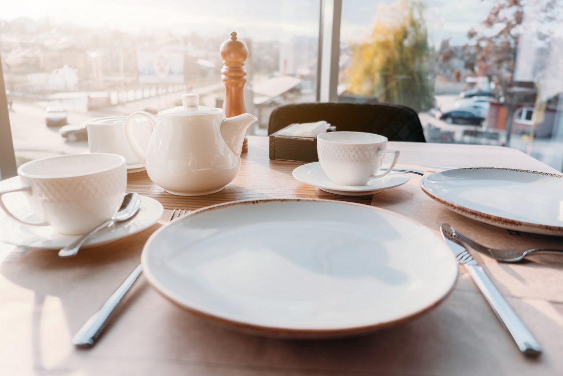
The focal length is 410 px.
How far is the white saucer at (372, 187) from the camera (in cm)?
64.9
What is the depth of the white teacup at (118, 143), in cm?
70.6
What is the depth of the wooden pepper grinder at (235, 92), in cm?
88.0
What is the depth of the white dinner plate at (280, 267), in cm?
35.9
